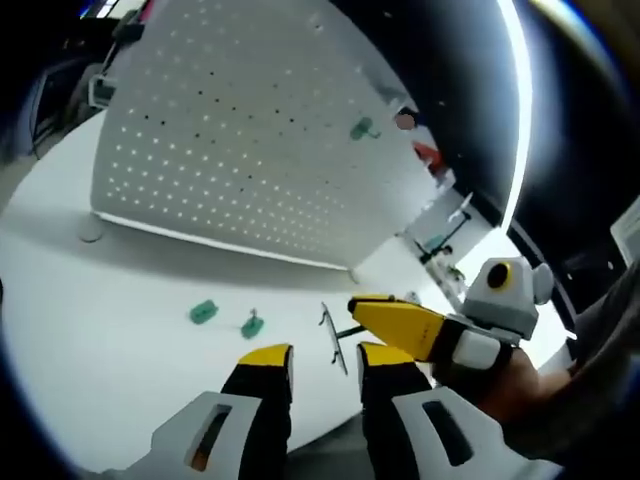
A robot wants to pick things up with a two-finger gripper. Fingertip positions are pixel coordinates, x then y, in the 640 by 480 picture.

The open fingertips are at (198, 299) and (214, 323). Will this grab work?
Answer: Yes

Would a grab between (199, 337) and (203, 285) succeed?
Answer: No

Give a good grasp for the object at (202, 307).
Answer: [[196, 301], [212, 322]]

